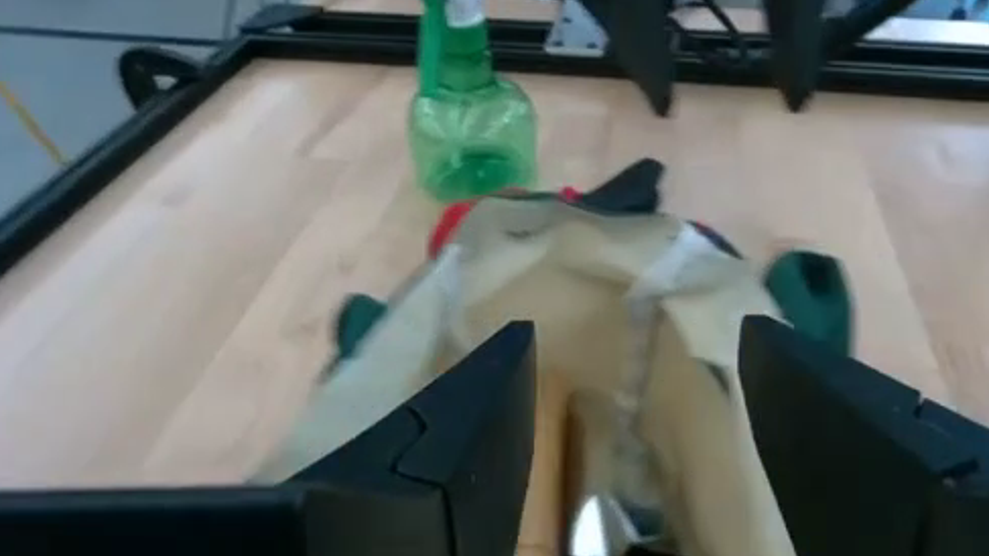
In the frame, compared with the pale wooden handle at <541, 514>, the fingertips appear higher.
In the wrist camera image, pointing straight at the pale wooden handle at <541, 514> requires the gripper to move down.
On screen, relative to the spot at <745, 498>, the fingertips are higher.
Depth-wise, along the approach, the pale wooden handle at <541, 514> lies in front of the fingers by 7.0 centimeters.
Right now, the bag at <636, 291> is 11.0 centimeters from the gripper tips.
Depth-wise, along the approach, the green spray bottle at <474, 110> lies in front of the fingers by 32.9 centimeters.
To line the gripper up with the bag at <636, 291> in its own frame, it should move 1.1 centimeters right and 4.0 centimeters down.
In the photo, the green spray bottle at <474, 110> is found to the left of the gripper.
